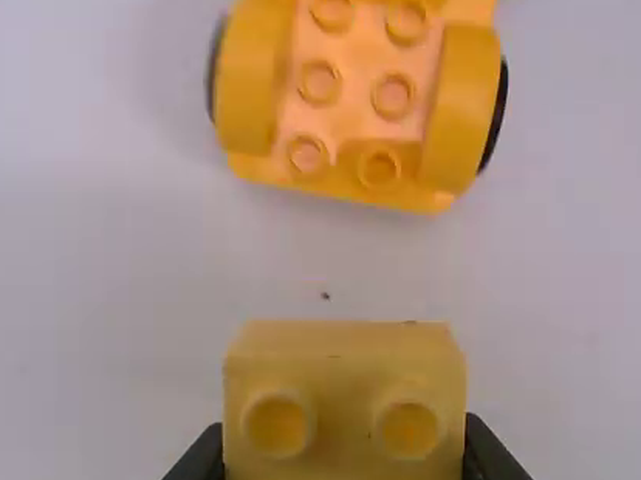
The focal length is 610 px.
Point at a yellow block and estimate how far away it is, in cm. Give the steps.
Position in the image: (346, 452)
Edge pixels: (223, 459), (462, 459)
Size in pixels = 462 - 223 = 239 px
Actual size ≈ 3.1 cm
Distance = focal length · actual size / size in pixels = 610 · 3.1 / 239 = 7.9 cm
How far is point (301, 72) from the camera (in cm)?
12.4
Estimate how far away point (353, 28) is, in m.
0.13
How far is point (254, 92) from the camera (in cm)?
12.0
